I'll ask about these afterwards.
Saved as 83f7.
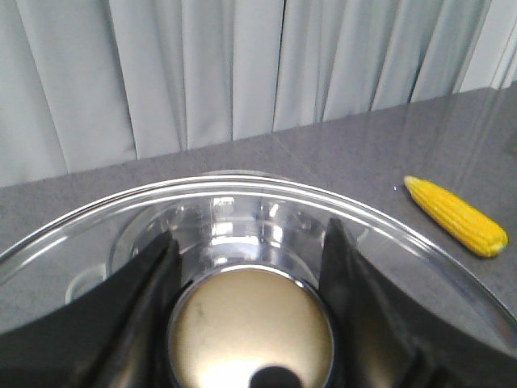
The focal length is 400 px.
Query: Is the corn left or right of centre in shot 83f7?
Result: right
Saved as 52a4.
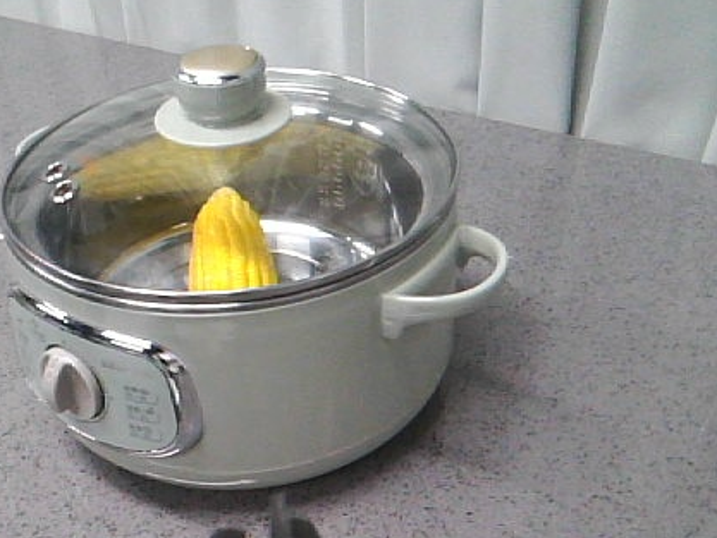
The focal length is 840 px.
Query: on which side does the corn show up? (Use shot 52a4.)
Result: left
